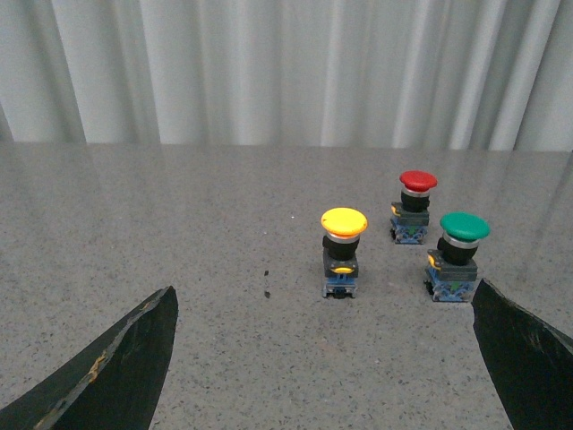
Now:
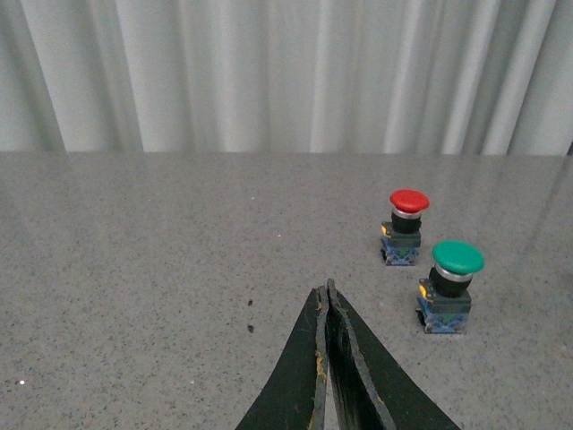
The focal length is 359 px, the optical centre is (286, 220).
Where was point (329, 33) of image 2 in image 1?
[341, 31]
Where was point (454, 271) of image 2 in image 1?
[461, 238]
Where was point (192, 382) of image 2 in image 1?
[214, 338]
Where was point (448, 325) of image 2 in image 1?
[456, 294]
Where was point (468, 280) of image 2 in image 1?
[475, 248]
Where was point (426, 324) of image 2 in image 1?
[434, 293]
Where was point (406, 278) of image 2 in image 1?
[415, 254]
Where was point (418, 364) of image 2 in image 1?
[427, 327]
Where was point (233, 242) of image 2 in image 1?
[248, 222]
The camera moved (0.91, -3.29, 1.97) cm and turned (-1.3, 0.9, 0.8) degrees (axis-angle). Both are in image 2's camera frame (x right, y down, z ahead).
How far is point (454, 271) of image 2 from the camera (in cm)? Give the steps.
In image 1: (461, 238)
Lens distortion: small
With the camera's turn undone = (461, 238) rotated by (1.3, -0.9, -0.8) degrees = (454, 227)
Parallax in y = 227 - 271 = -44 px
Pixels from centre = 227 - 220 = 7 px
Depth = (focal length · move down - pixels from centre · move ahead) / parallax = (359 · (-3.29) - 7 · 1.97) / (-44) = (-1181.11 - 13.79) / (-44) = -1194.9 / (-44) = 27.2 cm
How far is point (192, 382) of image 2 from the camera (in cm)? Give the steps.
In image 1: (214, 338)
Lens distortion: small
With the camera's turn undone = (214, 338) rotated by (1.3, -0.9, -0.8) degrees = (210, 330)
Parallax in y = 330 - 382 = -52 px
Pixels from centre = 330 - 220 = 110 px
Depth = (focal length · move down - pixels from centre · move ahead) / parallax = (359 · (-3.29) - 110 · 1.97) / (-52) = (-1181.11 - 216.7) / (-52) = -1397.81 / (-52) = 26.9 cm
